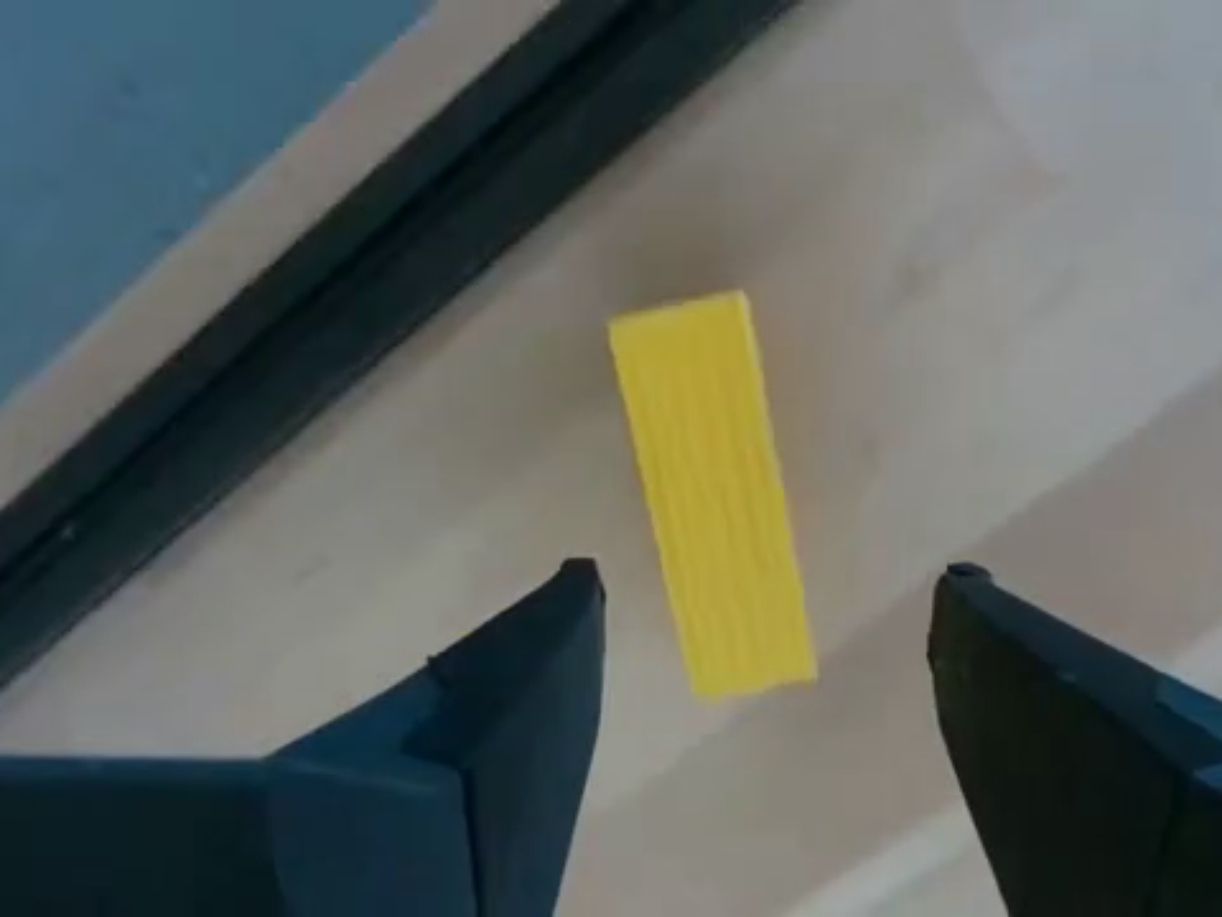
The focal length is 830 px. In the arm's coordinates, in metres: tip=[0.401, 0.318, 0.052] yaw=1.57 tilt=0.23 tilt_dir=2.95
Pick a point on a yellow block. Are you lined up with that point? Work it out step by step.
Yellow block: at (711, 495)
Spot straight below the gripper: (738, 550)
Error right in the picture ~ -0.005 m
Error up in the picture ~ 0.010 m
Picture right, in the arm's axes = (cos(yaw), sin(yaw)) = (cos(1.57), sin(1.57)) = (0.001, 1.000)
Picture up, in the arm's axes = (-sin(yaw), cos(yaw)) = (-1.000, 0.001)
Move = error right * picture right + error up * picture up = -0.005 * (0.001, 1.000) + 0.010 * (-1.000, 0.001) = (-0.010, -0.005) m
Goal = tip + move = (0.401, 0.318) + (-0.010, -0.005) = (0.391, 0.313) m
Length of the move = sqrt((-0.010)**2 + (-0.005)**2) = 0.011 m
Lined up (within 0.02 m)? 0.011 < 0.02, so yes
